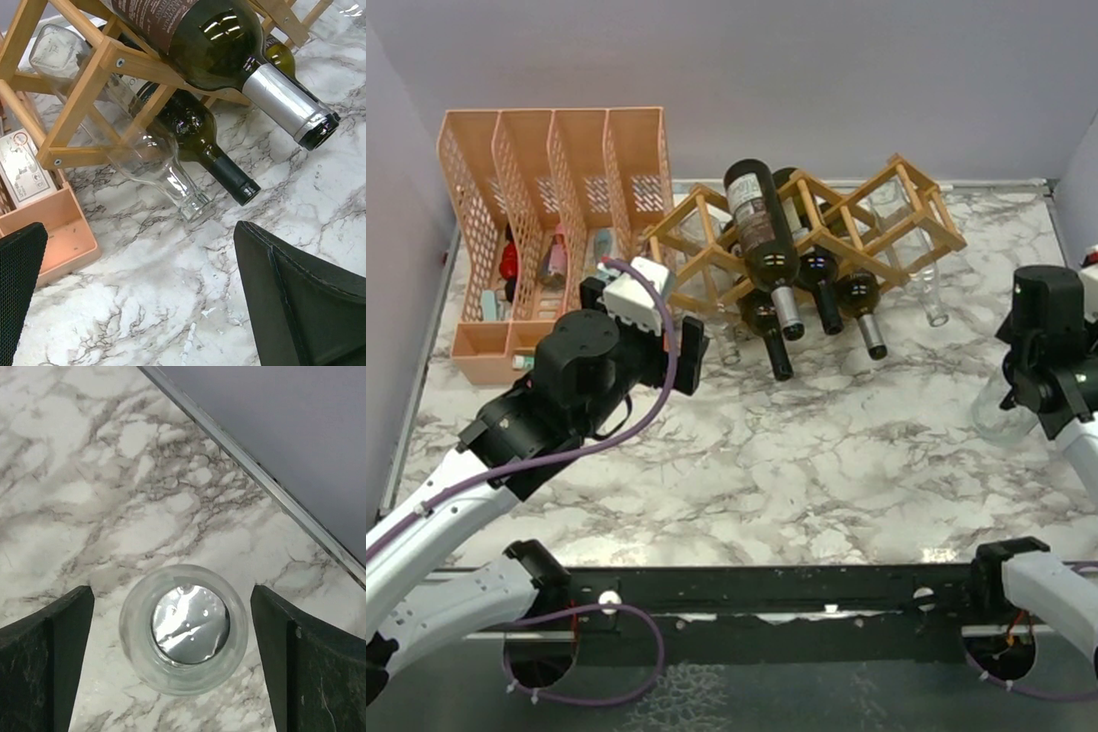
### Along the viewing direction, how far away is the bottle necks at x=229, y=175, in centimetres?
around 37 centimeters

### Give me the direct distance from the spot at x=310, y=73 to the bottle necks at x=229, y=175. Use centimetres.
around 31 centimeters

### For this image, is the spot at x=290, y=224 less than 30 centimeters away from the camera?
no

### How far is the spot at x=310, y=73 from me, looking through this camera, in centimetres?
around 57 centimeters

### Need depth of the spot at x=154, y=245 from the camera. Use centimetres.
around 42 centimeters

### Is distance camera to the spot at x=283, y=202 smaller than 80 centimeters?
yes

### Estimate depth: the spot at x=364, y=18. Use centimetres.
around 43 centimeters

### Is the separation between the spot at x=130, y=349 and the camera under 19 centimeters?
no

